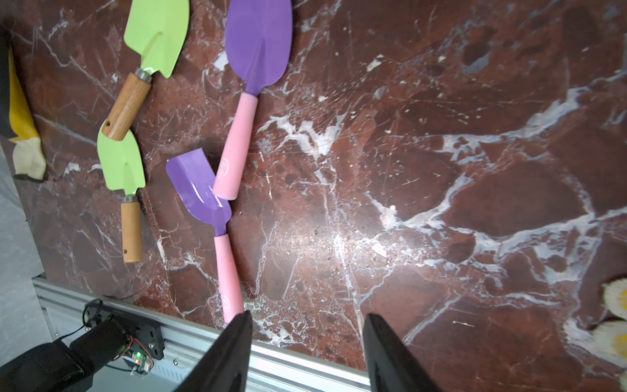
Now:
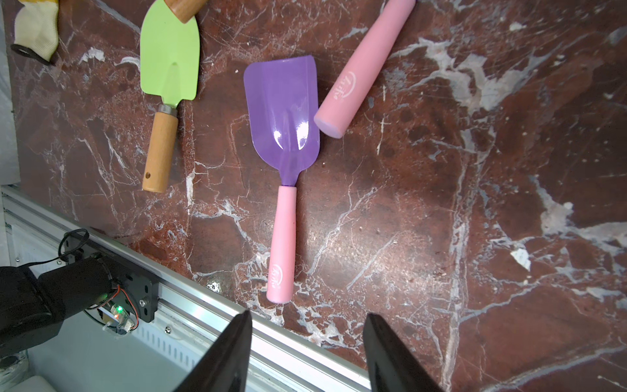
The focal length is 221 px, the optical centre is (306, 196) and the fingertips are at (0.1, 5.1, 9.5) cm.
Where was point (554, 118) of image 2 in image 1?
[364, 152]
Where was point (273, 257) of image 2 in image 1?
[221, 290]
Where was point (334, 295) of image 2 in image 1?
[277, 306]
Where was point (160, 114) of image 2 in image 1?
[124, 204]
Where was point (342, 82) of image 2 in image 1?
[220, 165]
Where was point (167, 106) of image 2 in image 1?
[128, 196]
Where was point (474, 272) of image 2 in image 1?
[355, 267]
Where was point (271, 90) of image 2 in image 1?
[188, 173]
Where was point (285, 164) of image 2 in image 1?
[216, 219]
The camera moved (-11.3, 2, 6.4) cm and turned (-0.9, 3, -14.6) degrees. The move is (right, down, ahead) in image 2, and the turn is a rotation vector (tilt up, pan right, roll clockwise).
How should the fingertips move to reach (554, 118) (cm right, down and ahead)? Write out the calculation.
Same point in image 1: (364, 152)
Lens distortion: small
With the camera's turn undone = (364, 152) rotated by (0.9, -3, 14.6) degrees = (362, 163)
Disparity in x = 362 - 554 = -192 px
Pixels from centre = 362 - 306 = 56 px
Depth = (focal length * move right - pixels from centre * move ahead) / disparity = (221 * (-11.3) - 56 * 6.4) / (-192) = (-2497.3 - 358.4) / (-192) = -2855.7 / (-192) = 14.9 cm
Right of the camera ≈ 16.8 cm
Down from the camera ≈ -4.9 cm
From the fingertips = (right, down, depth) - fingertips = (16.8, -4.9, 14.9) - (0.1, 5.1, 9.5) = (16.7, -10.0, 5.4) cm
Would closing now pinch that exact spot? no
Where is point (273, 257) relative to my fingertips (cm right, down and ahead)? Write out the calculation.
Same point in image 1: (221, 290)
Lens distortion: small
With the camera's turn undone = (221, 290) rotated by (0.9, -3, 14.6) degrees = (187, 262)
Disparity in x = 187 - 273 = -86 px
Pixels from centre = 187 - 306 = -119 px
Depth = (focal length * move right - pixels from centre * move ahead) / disparity = (221 * (-11.3) - (-119) * 6.4) / (-86) = (-2497.3 - (-761.6)) / (-86) = -1735.7 / (-86) = 20.2 cm
Right of the camera ≈ -3.0 cm
Down from the camera ≈ 5.2 cm
From the fingertips = (right, down, depth) - fingertips = (-3.0, 5.2, 20.2) - (0.1, 5.1, 9.5) = (-3.1, 0.1, 10.7) cm
Would closing now pinch that exact spot? no
